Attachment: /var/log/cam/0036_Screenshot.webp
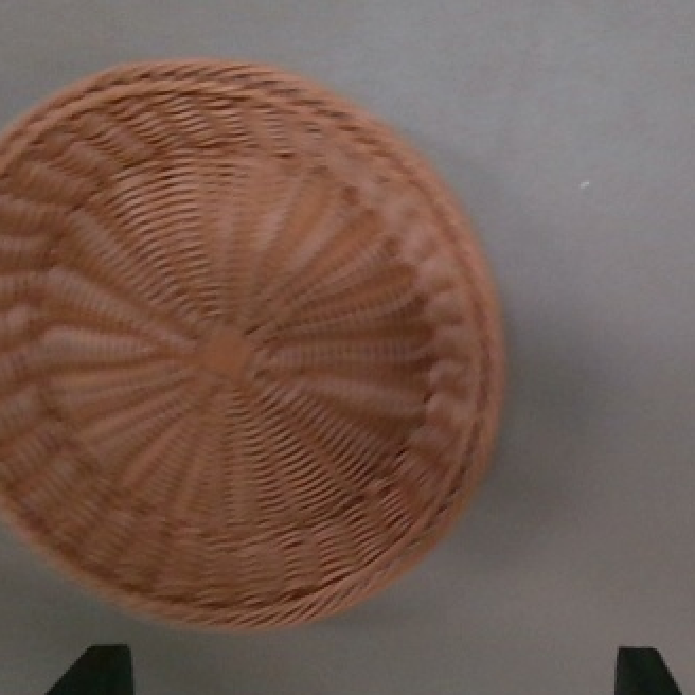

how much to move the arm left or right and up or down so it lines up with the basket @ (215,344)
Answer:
Left 0.111m, up 0.033m
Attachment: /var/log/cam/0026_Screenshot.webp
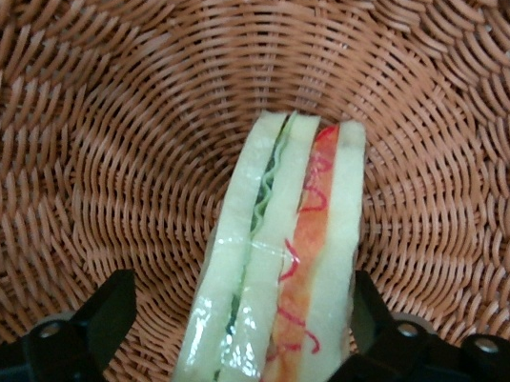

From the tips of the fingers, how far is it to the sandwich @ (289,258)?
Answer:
0.045m
